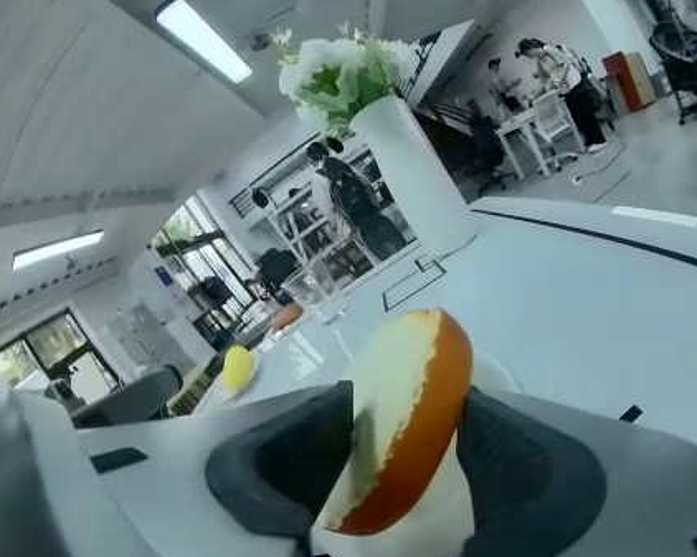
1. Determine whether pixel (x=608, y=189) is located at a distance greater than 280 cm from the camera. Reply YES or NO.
NO
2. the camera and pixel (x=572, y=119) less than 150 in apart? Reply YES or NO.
YES
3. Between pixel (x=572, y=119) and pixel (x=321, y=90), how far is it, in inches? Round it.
142 in
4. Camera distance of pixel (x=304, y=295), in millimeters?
402 mm
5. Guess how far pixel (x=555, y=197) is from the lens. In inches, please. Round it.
69 in
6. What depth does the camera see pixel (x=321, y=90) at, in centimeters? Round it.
25 cm
